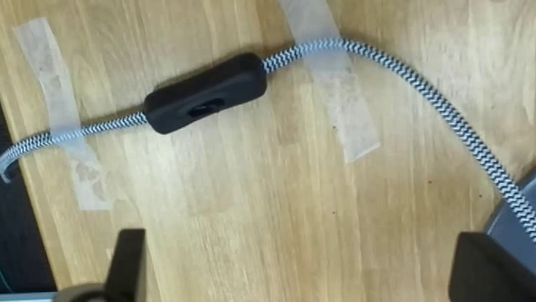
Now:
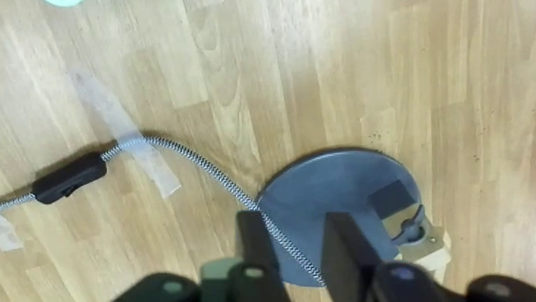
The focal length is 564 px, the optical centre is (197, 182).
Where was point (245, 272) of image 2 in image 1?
on the gripper
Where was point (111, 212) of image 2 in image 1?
[256, 173]
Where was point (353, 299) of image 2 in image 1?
on the gripper
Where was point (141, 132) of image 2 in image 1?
[337, 29]
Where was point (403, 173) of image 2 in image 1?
out of view
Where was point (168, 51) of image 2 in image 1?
out of view
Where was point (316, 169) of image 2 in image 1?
out of view
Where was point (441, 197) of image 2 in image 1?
out of view
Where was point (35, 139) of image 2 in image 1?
[167, 22]
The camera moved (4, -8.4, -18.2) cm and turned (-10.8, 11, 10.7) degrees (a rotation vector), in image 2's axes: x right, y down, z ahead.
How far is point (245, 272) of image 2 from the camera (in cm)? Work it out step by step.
Match in image 1: it moves with the camera, so can't triangulate
Estimated depth ≈ 12.8 cm
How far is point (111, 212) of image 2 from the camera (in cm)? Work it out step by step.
Match in image 1: (256, 173)
Lens distortion: small
With the camera's turn undone = (256, 173) rotated by (10.8, -11, -10.7) degrees = (135, 65)
Shift in y = 65 − 212 = -147 px
Pixels from centre = 65 − 182 = -117 px
Depth = (focal length × move down − pixels from centre × move ahead) / shift = (564 × (-8.4) − (-117) × (-18.2)) / (-147) = (-4737.6 − 2129.4) / (-147) = -6867 / (-147) = 46.7 cm
